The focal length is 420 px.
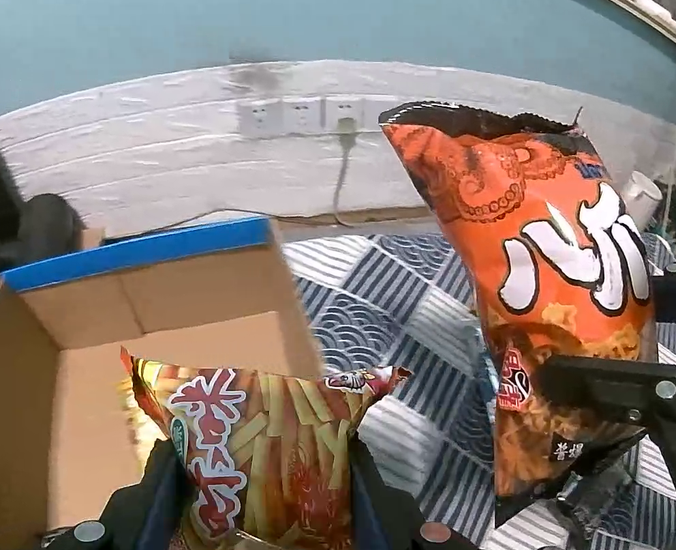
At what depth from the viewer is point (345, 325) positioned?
1.197 feet

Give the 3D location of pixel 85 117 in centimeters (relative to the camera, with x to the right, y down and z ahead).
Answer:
(-46.3, -32.9, 66.3)

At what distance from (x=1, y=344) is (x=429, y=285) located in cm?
39.0

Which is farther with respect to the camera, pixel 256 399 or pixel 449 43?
pixel 449 43

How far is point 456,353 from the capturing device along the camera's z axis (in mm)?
374

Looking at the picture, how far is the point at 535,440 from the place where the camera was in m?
0.132

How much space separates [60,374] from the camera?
31.3 cm

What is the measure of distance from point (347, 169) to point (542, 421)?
33.71 inches

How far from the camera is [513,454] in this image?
137mm

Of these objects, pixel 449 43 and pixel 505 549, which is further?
pixel 449 43

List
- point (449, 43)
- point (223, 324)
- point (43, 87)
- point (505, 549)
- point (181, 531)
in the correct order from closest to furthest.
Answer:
1. point (181, 531)
2. point (505, 549)
3. point (223, 324)
4. point (43, 87)
5. point (449, 43)

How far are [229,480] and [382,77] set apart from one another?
0.841 m

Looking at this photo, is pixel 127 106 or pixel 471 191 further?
pixel 127 106

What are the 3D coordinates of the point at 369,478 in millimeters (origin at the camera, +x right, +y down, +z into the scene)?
(9, 48, 92)

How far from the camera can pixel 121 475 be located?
261mm

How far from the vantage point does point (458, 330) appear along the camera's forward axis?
39.3 cm

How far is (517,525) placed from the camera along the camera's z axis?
0.269 metres

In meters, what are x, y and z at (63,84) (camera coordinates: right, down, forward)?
(-0.479, -0.383, 0.598)

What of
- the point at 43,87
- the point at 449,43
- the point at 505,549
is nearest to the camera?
the point at 505,549

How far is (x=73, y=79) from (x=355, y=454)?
80.8 cm

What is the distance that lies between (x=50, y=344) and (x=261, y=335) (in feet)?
0.651

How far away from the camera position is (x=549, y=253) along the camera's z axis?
123 mm

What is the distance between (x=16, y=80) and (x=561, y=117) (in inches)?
48.16
